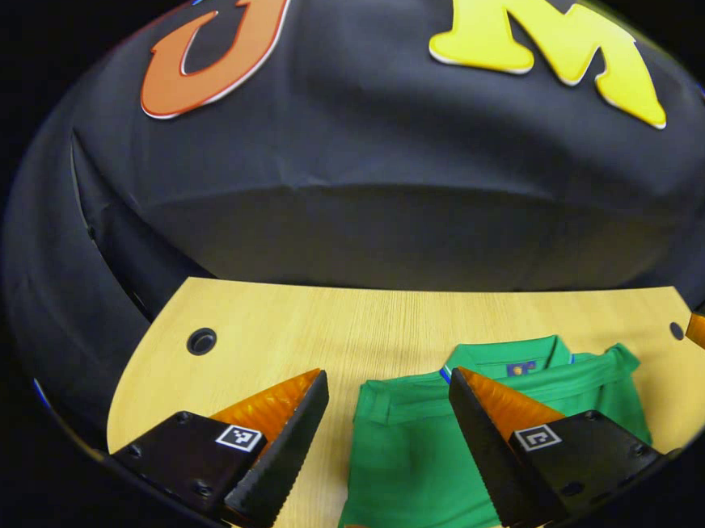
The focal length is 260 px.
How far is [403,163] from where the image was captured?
0.23m

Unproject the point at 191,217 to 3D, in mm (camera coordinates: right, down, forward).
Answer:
(-240, -77, 322)

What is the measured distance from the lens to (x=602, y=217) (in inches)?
7.92

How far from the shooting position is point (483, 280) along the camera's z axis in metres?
0.32

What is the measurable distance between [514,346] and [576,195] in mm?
215

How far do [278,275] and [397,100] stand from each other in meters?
0.31

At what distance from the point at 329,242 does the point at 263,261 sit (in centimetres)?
11.4

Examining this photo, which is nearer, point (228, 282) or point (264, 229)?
point (264, 229)

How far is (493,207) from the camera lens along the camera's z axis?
23.9cm

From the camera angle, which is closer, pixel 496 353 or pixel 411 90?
pixel 411 90

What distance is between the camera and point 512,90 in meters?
0.15

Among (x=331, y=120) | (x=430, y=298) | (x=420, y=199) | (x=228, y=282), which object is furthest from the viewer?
(x=228, y=282)

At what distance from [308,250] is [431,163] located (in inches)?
7.55

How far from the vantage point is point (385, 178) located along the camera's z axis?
243mm

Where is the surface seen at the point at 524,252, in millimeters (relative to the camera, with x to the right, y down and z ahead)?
(211, -18, 269)

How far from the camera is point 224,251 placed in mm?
363

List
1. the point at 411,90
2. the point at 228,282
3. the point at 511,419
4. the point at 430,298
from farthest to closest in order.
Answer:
1. the point at 228,282
2. the point at 430,298
3. the point at 411,90
4. the point at 511,419

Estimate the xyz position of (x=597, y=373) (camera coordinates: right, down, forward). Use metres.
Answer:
(0.277, 0.147, 0.170)

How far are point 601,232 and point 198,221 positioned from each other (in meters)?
0.55

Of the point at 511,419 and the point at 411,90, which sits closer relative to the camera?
the point at 511,419

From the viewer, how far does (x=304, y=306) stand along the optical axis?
35.7 cm

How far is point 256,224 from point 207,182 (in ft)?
0.31

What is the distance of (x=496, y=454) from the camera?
5.7 centimetres
